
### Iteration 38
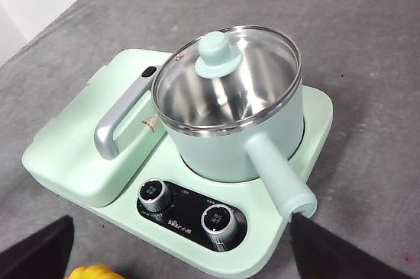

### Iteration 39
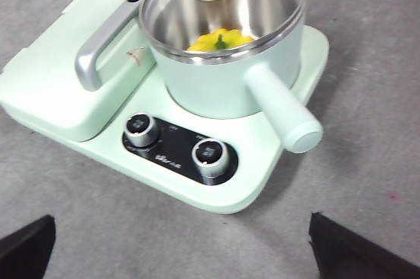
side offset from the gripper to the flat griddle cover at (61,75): 0.143 meters left
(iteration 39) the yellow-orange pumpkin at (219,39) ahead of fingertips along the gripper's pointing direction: 0.258 meters
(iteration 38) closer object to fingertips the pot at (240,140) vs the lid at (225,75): the pot
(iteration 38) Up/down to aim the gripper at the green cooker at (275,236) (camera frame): down
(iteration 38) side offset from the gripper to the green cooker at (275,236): 0.087 meters right
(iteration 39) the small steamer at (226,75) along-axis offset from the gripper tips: 0.202 meters
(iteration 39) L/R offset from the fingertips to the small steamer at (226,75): 0.039 meters right
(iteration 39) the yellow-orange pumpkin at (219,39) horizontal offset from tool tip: 0.038 meters right
